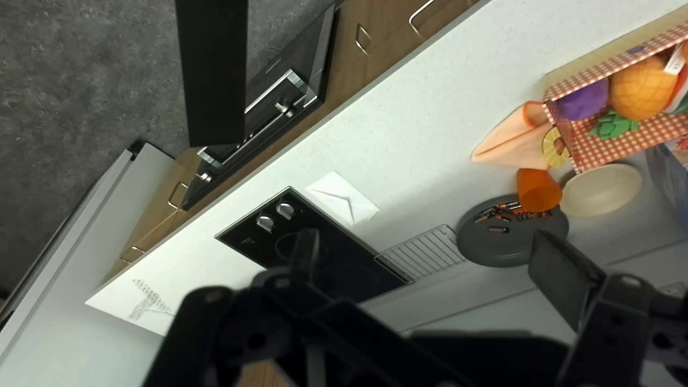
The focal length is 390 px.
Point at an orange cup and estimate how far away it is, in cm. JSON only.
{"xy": [537, 190], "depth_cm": 77.1}
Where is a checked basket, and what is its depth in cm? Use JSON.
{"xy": [623, 145], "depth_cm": 66.5}
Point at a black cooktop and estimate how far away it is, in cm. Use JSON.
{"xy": [344, 263], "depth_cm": 112.6}
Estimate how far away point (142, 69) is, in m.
1.721
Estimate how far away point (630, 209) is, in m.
0.852
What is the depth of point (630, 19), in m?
0.606
